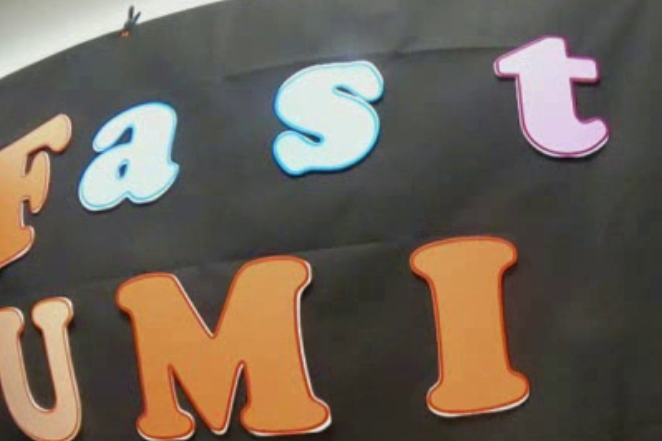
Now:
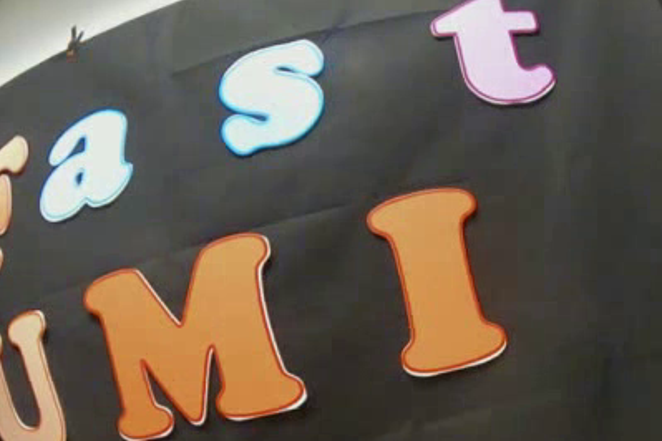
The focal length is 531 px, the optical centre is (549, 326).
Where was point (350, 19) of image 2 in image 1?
[414, 44]
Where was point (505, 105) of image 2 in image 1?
[557, 157]
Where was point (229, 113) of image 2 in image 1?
[283, 128]
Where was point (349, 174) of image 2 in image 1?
[396, 210]
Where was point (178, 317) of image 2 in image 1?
[211, 328]
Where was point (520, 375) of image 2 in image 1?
[537, 424]
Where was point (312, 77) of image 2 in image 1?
[370, 102]
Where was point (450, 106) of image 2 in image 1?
[503, 152]
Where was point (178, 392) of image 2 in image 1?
[203, 400]
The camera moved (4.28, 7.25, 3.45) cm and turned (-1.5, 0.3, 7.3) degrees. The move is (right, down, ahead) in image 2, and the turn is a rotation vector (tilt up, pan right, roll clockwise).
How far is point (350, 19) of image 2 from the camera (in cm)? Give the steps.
Same point in image 1: (414, 44)
Lens distortion: too large to triangulate
Depth ≈ 76.0 cm
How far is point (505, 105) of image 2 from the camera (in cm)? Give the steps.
Same point in image 1: (557, 157)
Lens distortion: too large to triangulate
Depth ≈ 83.8 cm
